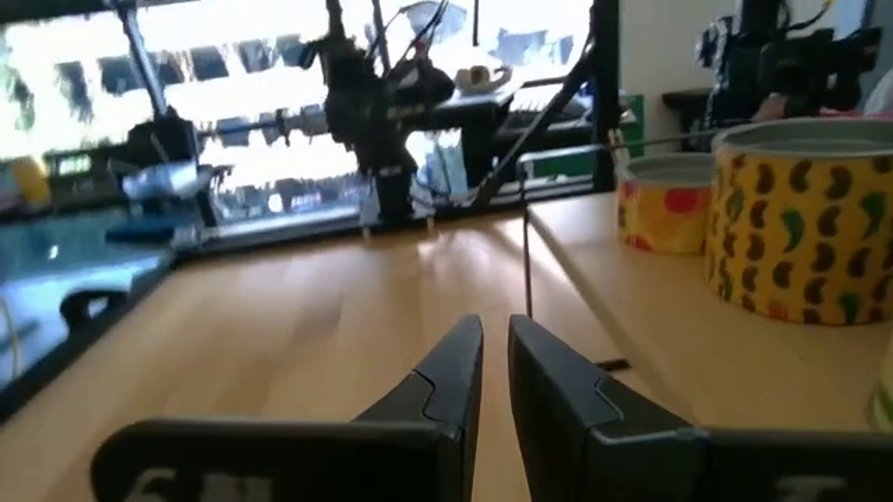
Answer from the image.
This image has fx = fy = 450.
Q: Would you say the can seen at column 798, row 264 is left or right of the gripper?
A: right
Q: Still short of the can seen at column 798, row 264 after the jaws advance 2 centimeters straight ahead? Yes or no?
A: Yes.
